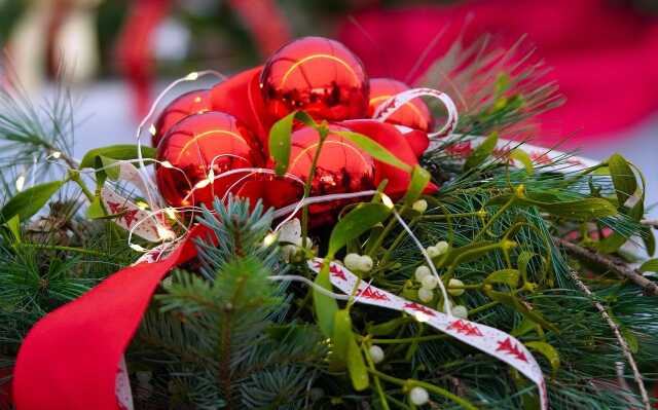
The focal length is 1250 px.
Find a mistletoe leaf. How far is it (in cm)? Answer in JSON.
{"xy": [373, 149], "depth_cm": 65.5}
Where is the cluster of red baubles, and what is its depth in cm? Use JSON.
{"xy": [264, 103], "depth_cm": 75.2}
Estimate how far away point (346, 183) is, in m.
0.692
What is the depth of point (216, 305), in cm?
58.6
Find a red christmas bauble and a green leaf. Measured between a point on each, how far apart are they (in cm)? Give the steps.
Red christmas bauble: at (315, 80), depth ≈ 73.7 cm
Green leaf: at (575, 208), depth ≈ 68.4 cm
Gap across the image ≈ 16.1 cm
Depth gap = 73.7 − 68.4 = 5.3 cm
Straight-line distance = √(gap across the image² + depth gap²) = √(16.1² + 5.3²) = 16.9 cm
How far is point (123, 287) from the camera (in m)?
0.641
